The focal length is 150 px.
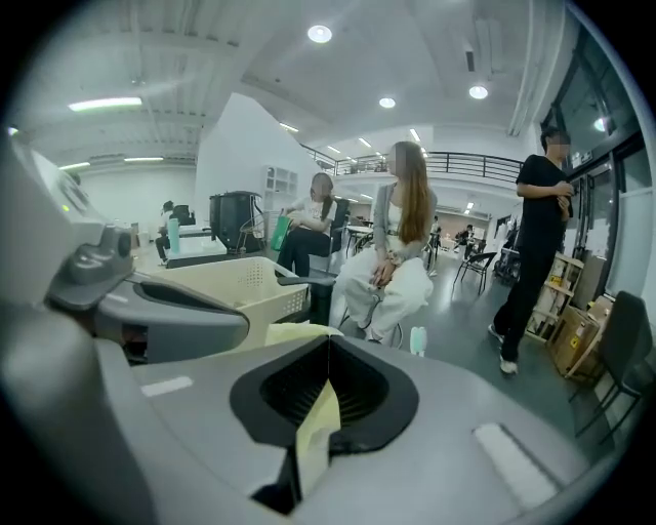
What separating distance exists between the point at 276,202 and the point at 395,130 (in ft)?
16.242

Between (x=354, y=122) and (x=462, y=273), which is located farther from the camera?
(x=354, y=122)

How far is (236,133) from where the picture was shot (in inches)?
97.16

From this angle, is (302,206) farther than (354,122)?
No

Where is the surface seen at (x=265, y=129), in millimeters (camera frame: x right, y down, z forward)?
(-1576, -3166, 2958)

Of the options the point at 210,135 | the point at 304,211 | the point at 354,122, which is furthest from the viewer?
the point at 354,122

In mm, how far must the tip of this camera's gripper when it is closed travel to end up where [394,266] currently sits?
739

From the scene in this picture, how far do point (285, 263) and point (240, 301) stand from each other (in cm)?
79.3

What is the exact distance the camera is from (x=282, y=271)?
1.264 ft

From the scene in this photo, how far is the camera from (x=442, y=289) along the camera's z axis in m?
1.949

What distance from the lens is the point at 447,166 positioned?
3743 millimetres

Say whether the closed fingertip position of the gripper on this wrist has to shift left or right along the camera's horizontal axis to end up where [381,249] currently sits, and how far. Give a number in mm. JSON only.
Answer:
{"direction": "right", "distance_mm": 301}

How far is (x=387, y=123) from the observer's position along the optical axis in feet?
13.890

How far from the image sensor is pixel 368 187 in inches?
225.81

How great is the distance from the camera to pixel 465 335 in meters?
1.034

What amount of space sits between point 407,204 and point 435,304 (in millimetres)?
1407

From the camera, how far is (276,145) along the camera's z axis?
3295mm

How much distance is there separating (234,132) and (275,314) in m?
4.038

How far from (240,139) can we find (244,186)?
41.57 inches

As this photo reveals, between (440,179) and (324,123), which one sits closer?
(440,179)

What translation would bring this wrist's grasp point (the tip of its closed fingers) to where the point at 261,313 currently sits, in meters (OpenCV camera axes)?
(-0.110, 0.039, 0.137)

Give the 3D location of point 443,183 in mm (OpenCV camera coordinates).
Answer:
(3538, -2400, 3940)

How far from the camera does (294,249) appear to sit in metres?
1.228

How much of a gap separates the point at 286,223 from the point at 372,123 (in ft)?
19.314

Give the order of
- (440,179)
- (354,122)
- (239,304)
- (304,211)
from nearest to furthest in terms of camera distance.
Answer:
1. (239,304)
2. (304,211)
3. (440,179)
4. (354,122)

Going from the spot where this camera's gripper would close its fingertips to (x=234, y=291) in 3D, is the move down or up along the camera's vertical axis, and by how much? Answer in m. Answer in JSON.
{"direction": "down", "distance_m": 0.044}

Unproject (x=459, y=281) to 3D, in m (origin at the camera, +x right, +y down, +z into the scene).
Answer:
(2.285, 0.392, 2.263)
